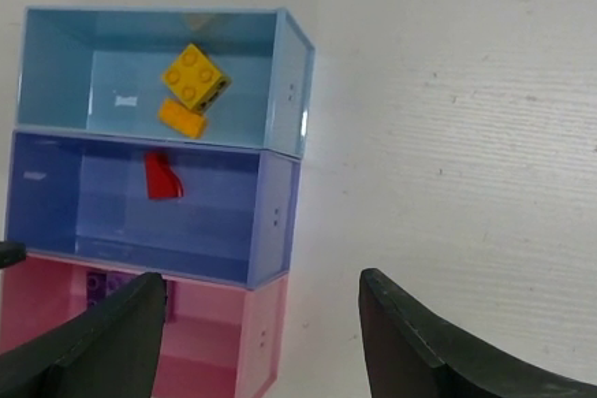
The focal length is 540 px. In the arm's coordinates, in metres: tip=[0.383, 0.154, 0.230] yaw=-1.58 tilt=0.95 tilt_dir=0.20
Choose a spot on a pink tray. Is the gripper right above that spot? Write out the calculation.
Pink tray: at (224, 330)
Where the gripper would land: (360, 255)
Offset right in the image ≈ -0.093 m
Offset up in the image ≈ -0.050 m
Image right, in the arm's axes = (cos(yaw), sin(yaw)) = (cos(-1.58), sin(-1.58)) = (-0.009, -1.000)
Image up, in the arm's axes = (-sin(yaw), cos(yaw)) = (1.000, -0.009)
Move = offset right × image right + offset up × image up = -0.093 × (-0.009, -1.000) + (-0.050) × (1.000, -0.009) = (-0.049, 0.093) m
Target = tip + move = (0.383, 0.154) + (-0.049, 0.093) = (0.334, 0.247) m
Distance to move = √((-0.049)² + 0.093²) = 0.105 m
Lined up (within 0.02 m)? 0.105 ≥ 0.02, so no
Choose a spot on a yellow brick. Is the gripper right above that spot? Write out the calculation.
Yellow brick: at (193, 78)
Where the gripper would land: (360, 255)
Offset right in the image ≈ -0.101 m
Offset up in the image ≈ 0.114 m
Image right, in the arm's axes = (cos(yaw), sin(yaw)) = (cos(-1.58), sin(-1.58)) = (-0.009, -1.000)
Image up, in the arm's axes = (-sin(yaw), cos(yaw)) = (1.000, -0.009)
Move = offset right × image right + offset up × image up = -0.101 × (-0.009, -1.000) + 0.114 × (1.000, -0.009) = (0.115, 0.100) m
Target = tip + move = (0.383, 0.154) + (0.115, 0.100) = (0.498, 0.254) m
Distance to move = √(0.115² + 0.100²) = 0.152 m
Lined up (within 0.02 m)? 0.152 ≥ 0.02, so no
